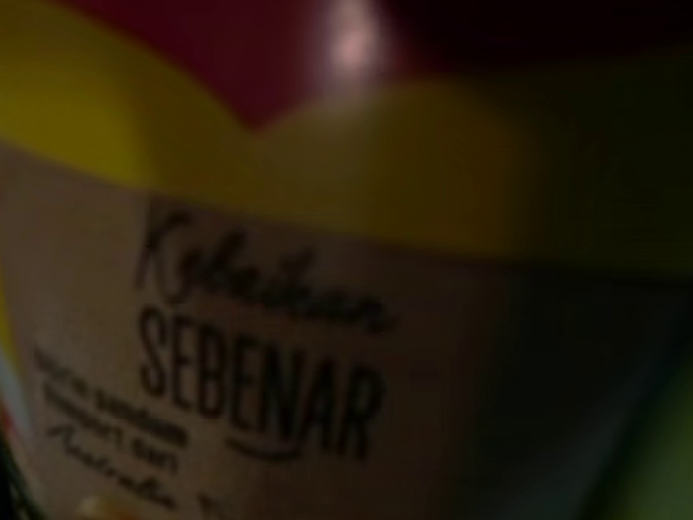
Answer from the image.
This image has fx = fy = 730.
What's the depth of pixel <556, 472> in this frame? approx. 2.3 in
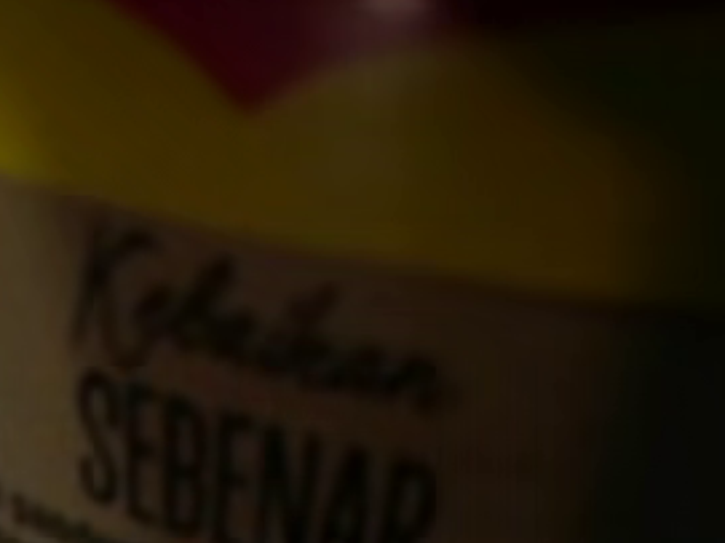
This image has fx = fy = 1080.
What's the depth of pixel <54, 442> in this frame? approx. 2.3 in
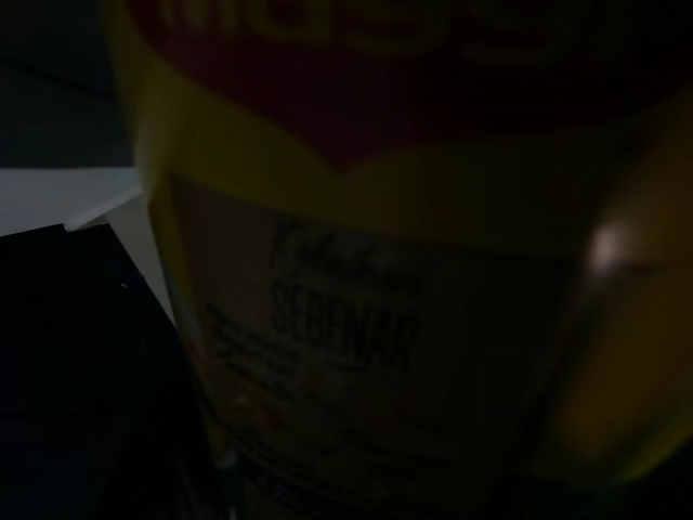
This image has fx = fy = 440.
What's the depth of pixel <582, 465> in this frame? approx. 2.6 in
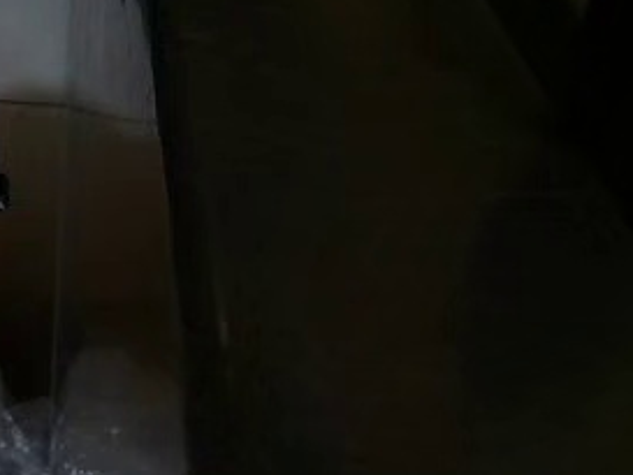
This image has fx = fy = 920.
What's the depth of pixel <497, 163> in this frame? approx. 3.9 in
